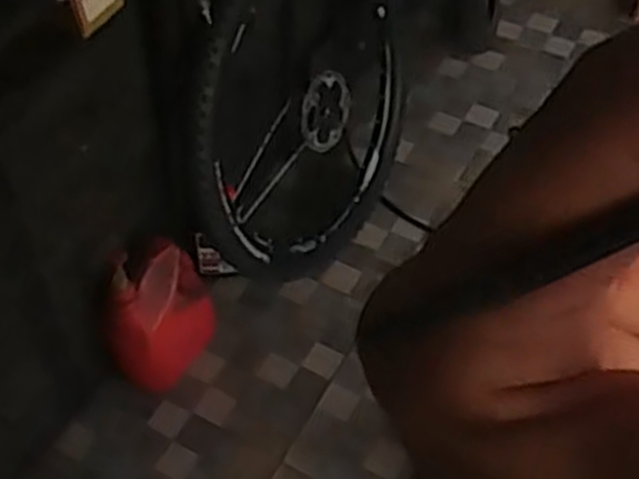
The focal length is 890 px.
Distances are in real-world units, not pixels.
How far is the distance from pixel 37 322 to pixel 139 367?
0.269 metres

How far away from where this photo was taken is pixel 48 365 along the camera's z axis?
62.09 inches

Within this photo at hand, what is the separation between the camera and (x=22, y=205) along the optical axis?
1273 mm

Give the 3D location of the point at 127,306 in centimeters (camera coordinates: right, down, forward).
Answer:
(-35.3, 12.2, 160.0)

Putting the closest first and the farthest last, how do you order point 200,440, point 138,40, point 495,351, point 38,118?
point 495,351
point 38,118
point 138,40
point 200,440

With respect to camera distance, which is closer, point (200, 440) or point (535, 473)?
point (535, 473)

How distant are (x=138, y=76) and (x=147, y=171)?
0.657 feet

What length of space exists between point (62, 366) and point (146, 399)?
211mm

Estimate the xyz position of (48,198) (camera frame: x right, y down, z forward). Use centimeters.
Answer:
(-42.1, -6.4, 134.5)

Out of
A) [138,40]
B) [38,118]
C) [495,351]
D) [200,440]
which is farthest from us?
[200,440]

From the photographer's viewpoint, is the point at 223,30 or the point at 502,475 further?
the point at 223,30

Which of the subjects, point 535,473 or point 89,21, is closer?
point 535,473

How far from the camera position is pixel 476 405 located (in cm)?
12.5

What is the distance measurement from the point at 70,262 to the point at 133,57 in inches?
14.57

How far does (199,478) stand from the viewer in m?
1.780

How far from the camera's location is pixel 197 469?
5.839 ft

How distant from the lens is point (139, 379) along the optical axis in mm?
1730

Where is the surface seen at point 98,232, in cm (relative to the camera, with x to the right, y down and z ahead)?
(-39.0, -1.2, 153.6)

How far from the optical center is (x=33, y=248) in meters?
1.365

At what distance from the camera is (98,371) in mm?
1697

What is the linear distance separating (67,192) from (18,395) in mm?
407

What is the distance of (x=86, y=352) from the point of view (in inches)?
64.69

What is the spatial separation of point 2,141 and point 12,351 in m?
0.472
